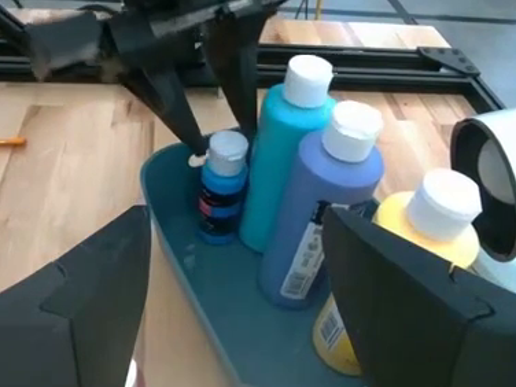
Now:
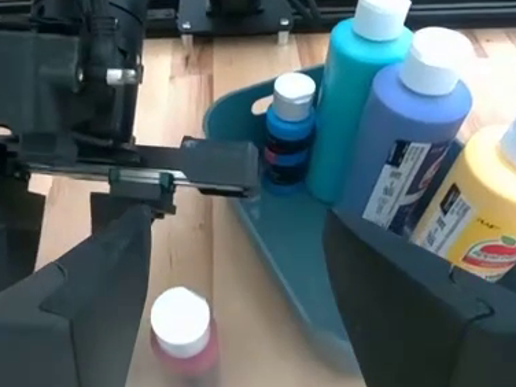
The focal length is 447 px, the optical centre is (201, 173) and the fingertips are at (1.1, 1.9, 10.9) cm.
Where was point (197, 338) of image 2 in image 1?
out of view
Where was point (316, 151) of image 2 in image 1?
[248, 205]
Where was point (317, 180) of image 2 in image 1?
[249, 231]
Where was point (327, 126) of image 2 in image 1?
[258, 183]
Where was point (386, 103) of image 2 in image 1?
[310, 166]
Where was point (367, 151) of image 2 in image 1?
[294, 209]
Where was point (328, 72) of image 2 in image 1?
[260, 132]
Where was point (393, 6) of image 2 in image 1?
[317, 79]
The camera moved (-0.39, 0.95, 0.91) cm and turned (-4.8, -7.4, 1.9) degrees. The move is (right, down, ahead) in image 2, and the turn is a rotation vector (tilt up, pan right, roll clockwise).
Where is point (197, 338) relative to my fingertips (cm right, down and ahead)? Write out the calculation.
Match in image 1: out of view, so can't triangulate
Depth ≈ 19.4 cm
Right of the camera = (x - centre x) * depth / focal length = (197 - 201) * 19.4 / 447 = -0.2 cm
Down from the camera = (y - centre y) * depth / focal length = (338 - 173) * 19.4 / 447 = 7.2 cm
Offset = (right, down, depth) - fingertips = (-0.2, 7.2, 19.4) - (1.1, 1.9, 10.9) = (-1.3, 5.3, 8.5) cm
If I closed now, would that point be between the fingertips? no
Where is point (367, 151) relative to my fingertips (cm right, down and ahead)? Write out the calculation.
Match in image 1: (294, 209)
Lens distortion: small
Without the rotation = (294, 209) rotated by (4.8, 7.4, -1.9) degrees = (356, 168)
Disparity in y = 168 - 151 = 17 px
Pixels from centre = 168 - 173 = -5 px
Depth = (focal length * move down - pixels from centre * move ahead) / disparity = (447 * 0.95 - (-5) * 0.91) / 17 = (424.65 - (-4.55)) / 17 = 429.2 / 17 = 25.2 cm
Right of the camera = (x - centre x) * depth / focal length = (367 - 201) * 25.2 / 447 = 9.4 cm
Down from the camera = (y - centre y) * depth / focal length = (151 - 173) * 25.2 / 447 = -1.2 cm
Offset = (right, down, depth) - fingertips = (9.4, -1.2, 25.2) - (1.1, 1.9, 10.9) = (8.3, -3.1, 14.3) cm
If I closed now, would that point be between the fingertips? no
